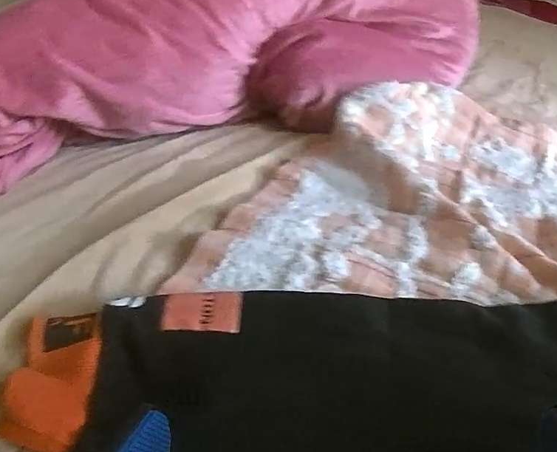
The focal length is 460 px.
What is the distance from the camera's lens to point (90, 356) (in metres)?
0.21

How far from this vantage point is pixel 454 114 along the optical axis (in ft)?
1.37

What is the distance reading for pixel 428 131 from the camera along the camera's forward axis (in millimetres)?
402

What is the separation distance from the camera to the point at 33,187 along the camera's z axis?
0.36 metres

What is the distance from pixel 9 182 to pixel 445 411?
15.02 inches

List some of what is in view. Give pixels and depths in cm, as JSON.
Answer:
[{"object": "bunched pink duvet", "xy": [175, 36], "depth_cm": 36.1}]

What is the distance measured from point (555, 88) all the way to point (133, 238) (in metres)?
0.69

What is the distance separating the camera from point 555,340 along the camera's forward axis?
202 millimetres

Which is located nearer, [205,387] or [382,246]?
[205,387]

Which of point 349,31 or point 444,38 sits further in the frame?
point 444,38

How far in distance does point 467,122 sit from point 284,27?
0.21m

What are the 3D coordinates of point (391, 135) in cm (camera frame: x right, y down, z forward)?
(9.8, -8.2, 39.1)

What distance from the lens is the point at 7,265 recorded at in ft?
0.91

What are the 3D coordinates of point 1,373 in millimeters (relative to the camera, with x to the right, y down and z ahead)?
(-154, 72, 205)

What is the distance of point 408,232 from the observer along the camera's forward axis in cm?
29.1

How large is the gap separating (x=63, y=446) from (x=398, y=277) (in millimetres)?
201

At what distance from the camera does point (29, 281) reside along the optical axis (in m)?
0.27

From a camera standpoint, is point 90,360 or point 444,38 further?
point 444,38
